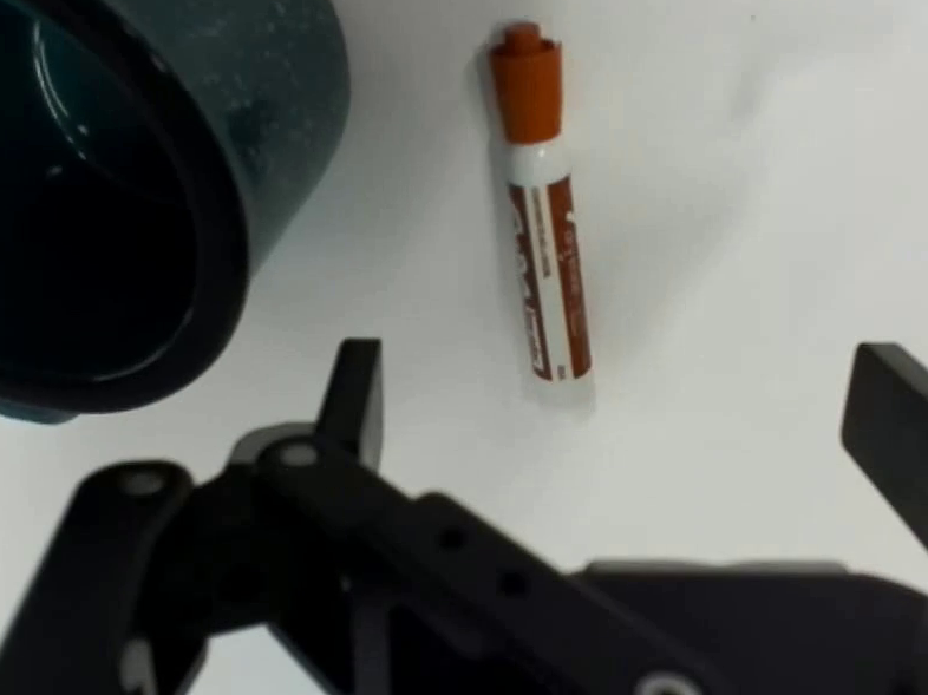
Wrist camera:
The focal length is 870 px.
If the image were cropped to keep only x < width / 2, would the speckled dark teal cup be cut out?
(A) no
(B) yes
(A)
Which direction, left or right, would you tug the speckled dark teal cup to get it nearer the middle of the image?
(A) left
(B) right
(B)
